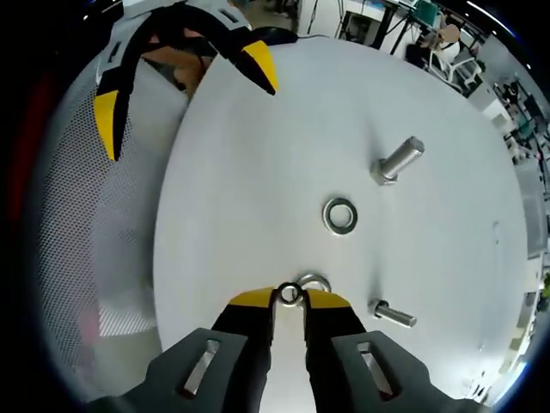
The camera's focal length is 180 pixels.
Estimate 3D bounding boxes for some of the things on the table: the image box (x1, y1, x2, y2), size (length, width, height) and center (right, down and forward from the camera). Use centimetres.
1. silver metal bolt: [373, 300, 417, 328]; [1.6, 1.2, 5.7]; [9.9, 9.2, 11.2] cm
2. silver metal bolt: [372, 136, 425, 185]; [2.8, 2.4, 6.6]; [11.6, -4.1, 14.5] cm

